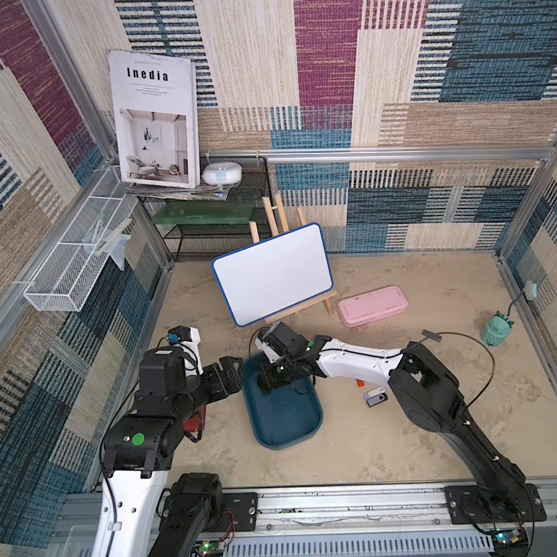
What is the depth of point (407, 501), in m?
0.771
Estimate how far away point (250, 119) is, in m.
0.895
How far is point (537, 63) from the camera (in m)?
0.806
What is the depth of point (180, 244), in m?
1.164
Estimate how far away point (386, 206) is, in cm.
112.7
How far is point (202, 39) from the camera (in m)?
0.754
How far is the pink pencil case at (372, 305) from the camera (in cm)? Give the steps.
Real size ≈ 21.4 cm
Opposite edges: (340, 315), (405, 295)
Apparent size = √((405 − 340)² + (315 − 295)²) = 68 px
Focal length ≈ 350 px
Depth = focal length × real size ÷ apparent size = 350 × 21.4 ÷ 68 = 110.1 cm
